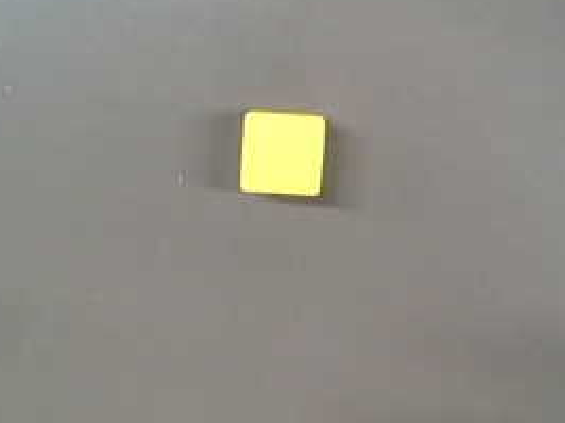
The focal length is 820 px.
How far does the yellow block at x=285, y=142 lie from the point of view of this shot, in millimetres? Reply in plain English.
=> The yellow block at x=285, y=142 appears at a camera distance of 504 millimetres.
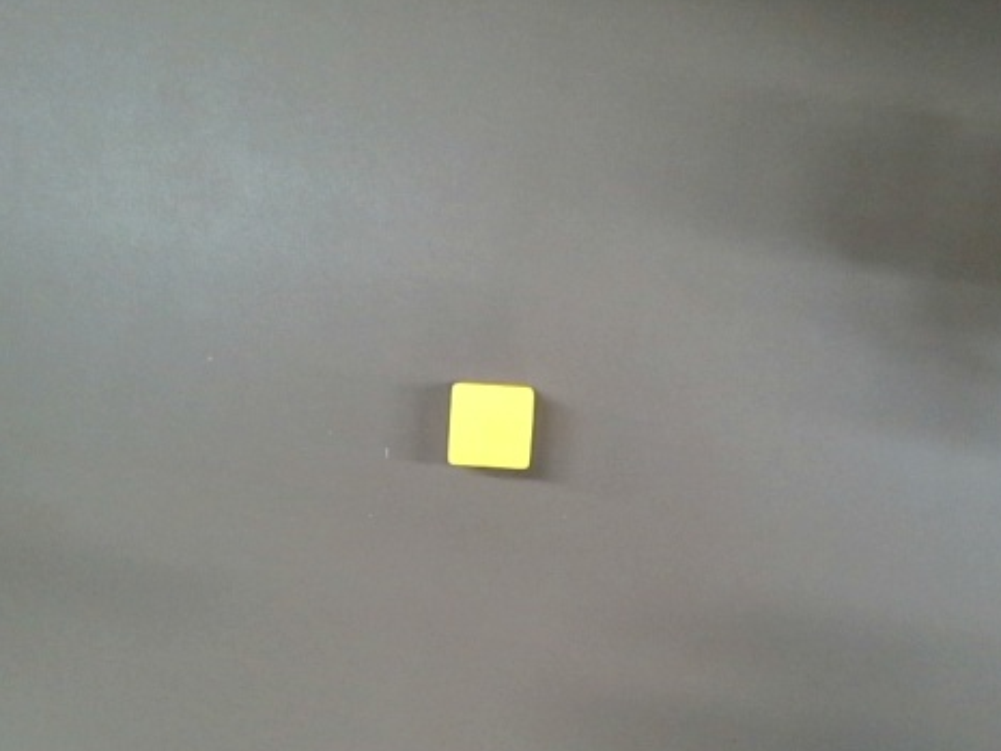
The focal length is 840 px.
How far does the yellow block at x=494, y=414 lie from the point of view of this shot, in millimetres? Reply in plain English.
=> The yellow block at x=494, y=414 appears at a camera distance of 504 millimetres.
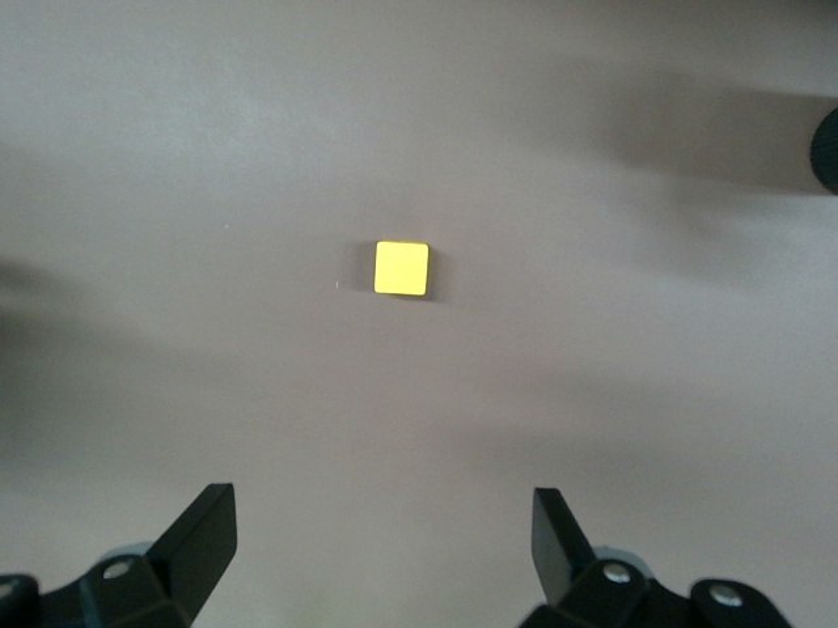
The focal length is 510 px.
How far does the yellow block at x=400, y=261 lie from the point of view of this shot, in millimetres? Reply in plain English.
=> The yellow block at x=400, y=261 appears at a camera distance of 491 millimetres.
